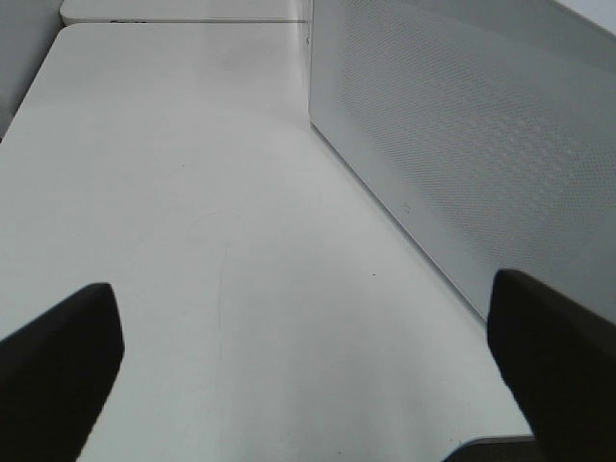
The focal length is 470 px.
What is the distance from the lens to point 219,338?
14.82 inches

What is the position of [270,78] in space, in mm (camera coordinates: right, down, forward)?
(-45, -167, 605)

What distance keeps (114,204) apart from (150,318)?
136 mm

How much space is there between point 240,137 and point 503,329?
1.466 ft

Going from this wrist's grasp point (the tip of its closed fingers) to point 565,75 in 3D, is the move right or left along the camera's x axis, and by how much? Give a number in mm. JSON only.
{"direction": "right", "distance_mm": 130}

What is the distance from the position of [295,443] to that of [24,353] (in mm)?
281

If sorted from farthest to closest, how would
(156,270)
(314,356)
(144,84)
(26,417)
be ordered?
(144,84), (156,270), (314,356), (26,417)

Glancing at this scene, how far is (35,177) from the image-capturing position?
0.49 metres

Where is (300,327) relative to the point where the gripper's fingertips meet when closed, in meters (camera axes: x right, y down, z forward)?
(-0.004, 0.063, 0.262)

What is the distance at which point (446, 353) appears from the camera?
1.219 ft

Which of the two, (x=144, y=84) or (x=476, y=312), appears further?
(x=144, y=84)

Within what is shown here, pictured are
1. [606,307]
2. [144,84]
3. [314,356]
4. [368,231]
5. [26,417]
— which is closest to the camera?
[26,417]

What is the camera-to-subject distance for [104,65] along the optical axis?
0.62 metres

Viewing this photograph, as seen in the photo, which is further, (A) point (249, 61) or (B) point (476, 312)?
(A) point (249, 61)

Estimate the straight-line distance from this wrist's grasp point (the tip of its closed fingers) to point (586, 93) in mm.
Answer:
199

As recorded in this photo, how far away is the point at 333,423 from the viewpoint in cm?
33.7

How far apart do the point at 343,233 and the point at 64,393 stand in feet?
1.18

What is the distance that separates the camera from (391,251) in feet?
1.42

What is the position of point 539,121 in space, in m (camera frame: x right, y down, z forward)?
(0.129, -0.049, 0.265)

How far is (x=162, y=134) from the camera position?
0.53m

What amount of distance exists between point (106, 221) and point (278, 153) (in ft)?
0.61

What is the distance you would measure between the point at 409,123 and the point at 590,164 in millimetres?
149

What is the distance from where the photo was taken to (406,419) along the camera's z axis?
1.114ft

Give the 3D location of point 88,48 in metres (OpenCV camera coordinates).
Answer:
(-0.292, -0.216, 0.642)

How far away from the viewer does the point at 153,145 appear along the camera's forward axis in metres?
0.52

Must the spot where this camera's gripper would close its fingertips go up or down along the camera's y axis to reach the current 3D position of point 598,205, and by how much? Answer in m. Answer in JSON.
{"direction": "up", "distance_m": 0.034}

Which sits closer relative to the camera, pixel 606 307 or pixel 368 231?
pixel 606 307
